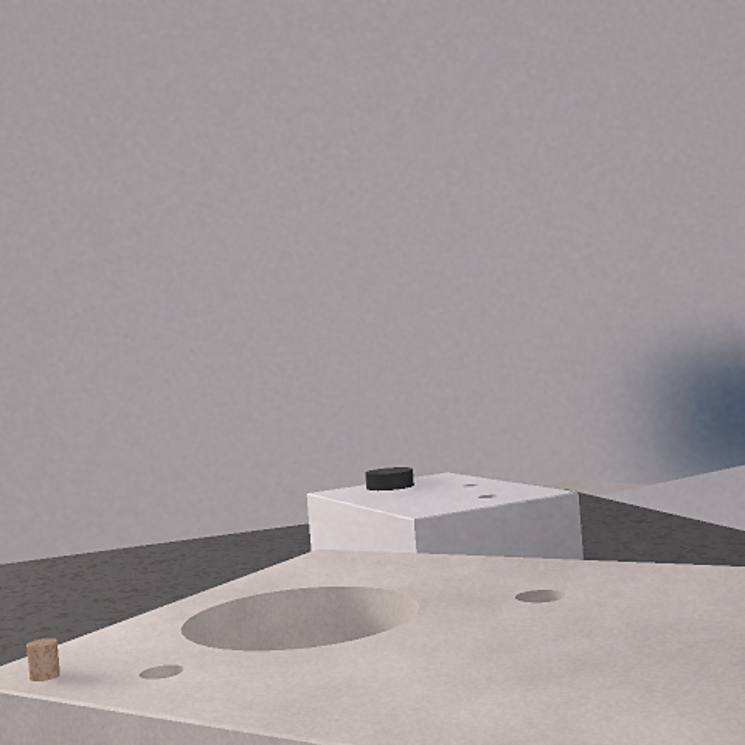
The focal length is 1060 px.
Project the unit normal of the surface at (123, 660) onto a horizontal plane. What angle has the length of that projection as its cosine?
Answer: 90 degrees
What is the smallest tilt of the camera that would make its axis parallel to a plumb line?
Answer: 88 degrees
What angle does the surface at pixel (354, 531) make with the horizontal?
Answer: 90 degrees
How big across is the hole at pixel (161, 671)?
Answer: 0.3 inches
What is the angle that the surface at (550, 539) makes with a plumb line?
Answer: 0 degrees
